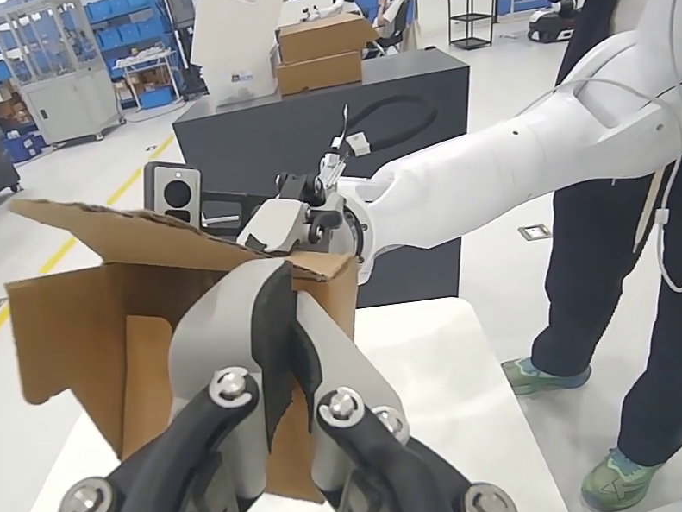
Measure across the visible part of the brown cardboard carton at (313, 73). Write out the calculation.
Actual span ≈ 20.9 cm
Edge pixels: (277, 81), (360, 65)
Span in the image = sqrt((360 - 277)^2 + (81 - 65)^2) = 85 px
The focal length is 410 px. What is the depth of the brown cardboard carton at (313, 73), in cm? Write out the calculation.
Depth = focal length * actual span / span in the image = 410 * 20.9 / 85 = 100.8 cm
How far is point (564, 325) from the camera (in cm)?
104.8
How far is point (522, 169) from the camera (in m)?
0.370
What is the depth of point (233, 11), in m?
0.969
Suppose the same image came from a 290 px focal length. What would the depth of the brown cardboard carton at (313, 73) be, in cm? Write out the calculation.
Depth = focal length * actual span / span in the image = 290 * 20.9 / 85 = 71.3 cm
